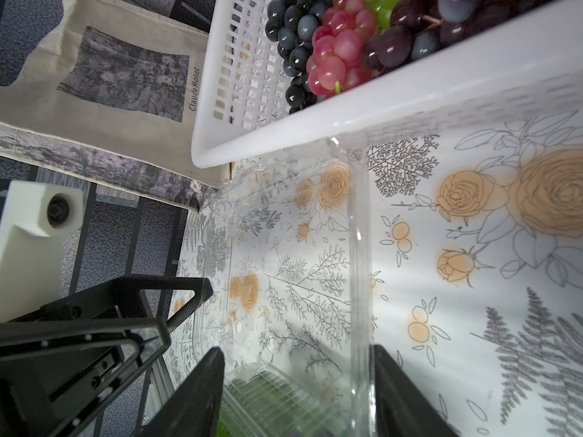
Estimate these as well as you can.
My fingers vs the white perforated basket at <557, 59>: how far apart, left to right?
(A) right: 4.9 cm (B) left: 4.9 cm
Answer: A
